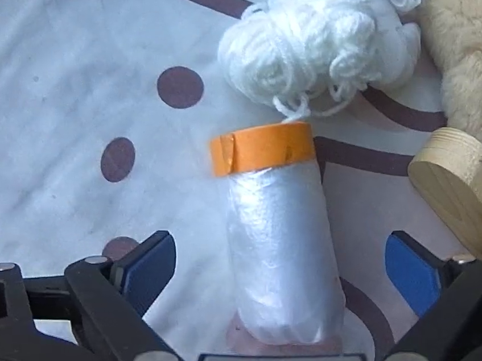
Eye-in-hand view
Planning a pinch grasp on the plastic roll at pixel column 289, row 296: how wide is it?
40 mm
